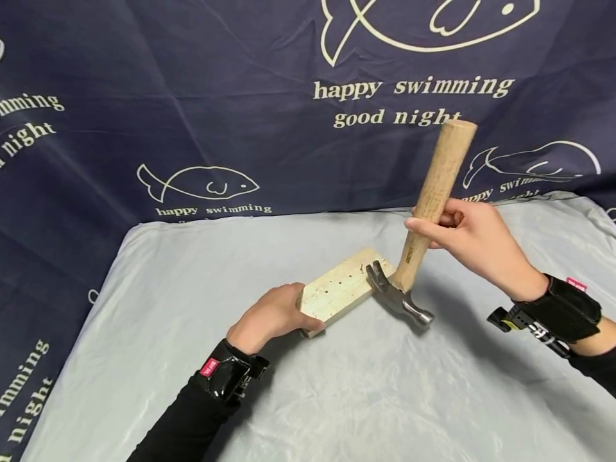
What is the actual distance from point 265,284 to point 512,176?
55.9cm

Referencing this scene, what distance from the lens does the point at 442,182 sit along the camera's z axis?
13.27 inches

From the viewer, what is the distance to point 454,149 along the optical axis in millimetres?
310

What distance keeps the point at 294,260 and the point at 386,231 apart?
21.0 centimetres

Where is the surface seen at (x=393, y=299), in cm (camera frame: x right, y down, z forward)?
(13.9, 12.4, 48.2)

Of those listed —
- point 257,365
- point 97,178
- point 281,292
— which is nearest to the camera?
point 257,365

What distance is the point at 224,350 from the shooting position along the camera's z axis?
35.8cm

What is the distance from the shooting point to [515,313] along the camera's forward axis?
0.320m

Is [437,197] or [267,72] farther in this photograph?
[267,72]

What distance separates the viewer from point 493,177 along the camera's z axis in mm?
594

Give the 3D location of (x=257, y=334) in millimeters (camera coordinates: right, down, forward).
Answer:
(-62, 141, 368)

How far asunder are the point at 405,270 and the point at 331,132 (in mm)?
261

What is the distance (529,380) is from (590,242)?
345mm

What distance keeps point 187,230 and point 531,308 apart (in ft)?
2.124

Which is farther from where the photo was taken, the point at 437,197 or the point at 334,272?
the point at 334,272

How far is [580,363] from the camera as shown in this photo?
305 mm

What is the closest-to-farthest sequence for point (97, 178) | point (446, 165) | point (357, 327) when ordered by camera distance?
point (446, 165) < point (357, 327) < point (97, 178)

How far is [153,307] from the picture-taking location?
0.576m

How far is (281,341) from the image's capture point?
0.520 m

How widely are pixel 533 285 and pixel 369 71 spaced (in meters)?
0.344

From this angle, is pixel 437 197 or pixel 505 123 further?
pixel 505 123

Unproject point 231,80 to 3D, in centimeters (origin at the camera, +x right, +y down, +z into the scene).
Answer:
(-10.1, -22.2, 40.3)

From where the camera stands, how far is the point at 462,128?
0.975 ft
